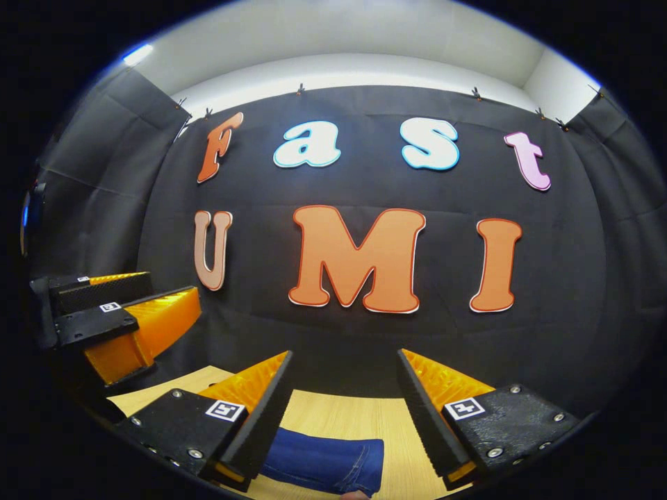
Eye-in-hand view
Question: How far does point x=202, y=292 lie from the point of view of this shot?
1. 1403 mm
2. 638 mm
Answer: 2

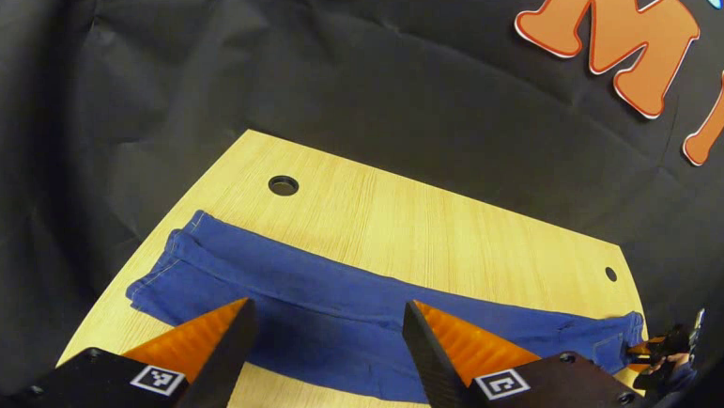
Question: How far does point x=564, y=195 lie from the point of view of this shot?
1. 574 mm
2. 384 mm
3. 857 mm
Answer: 1

